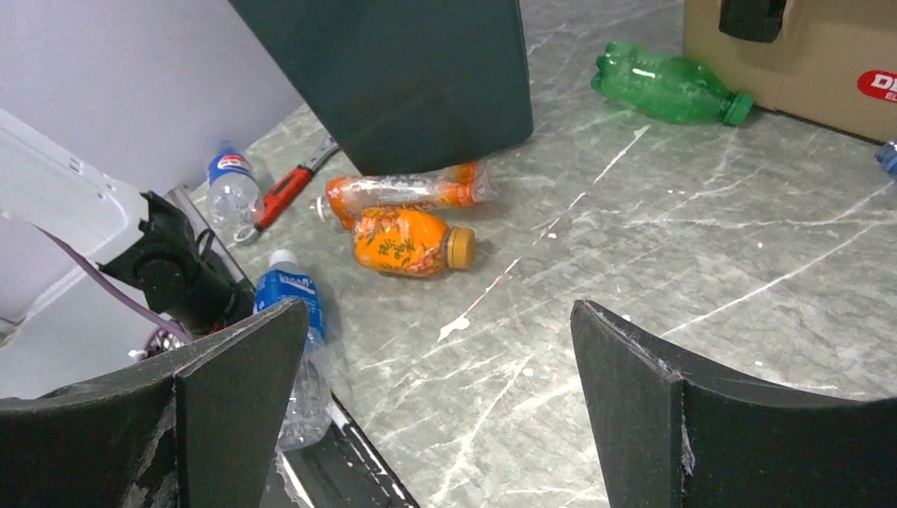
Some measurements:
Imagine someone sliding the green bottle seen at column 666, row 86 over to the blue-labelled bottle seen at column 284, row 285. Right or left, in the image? left
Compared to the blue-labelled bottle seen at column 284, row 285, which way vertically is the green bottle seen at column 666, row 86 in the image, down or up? up
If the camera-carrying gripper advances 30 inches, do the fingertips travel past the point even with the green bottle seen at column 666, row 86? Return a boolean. True
